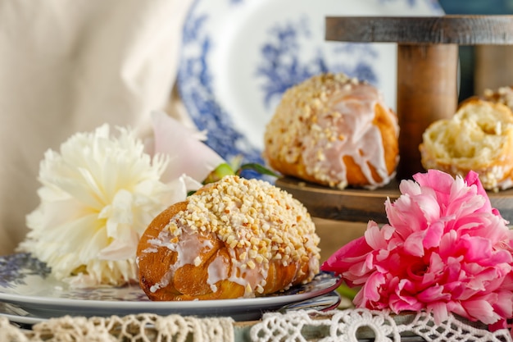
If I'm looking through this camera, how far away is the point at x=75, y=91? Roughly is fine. 36 inches.
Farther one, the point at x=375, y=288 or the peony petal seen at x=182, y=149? The peony petal seen at x=182, y=149.
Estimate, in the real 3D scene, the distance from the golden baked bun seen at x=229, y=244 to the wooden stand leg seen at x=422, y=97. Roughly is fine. 9 inches.
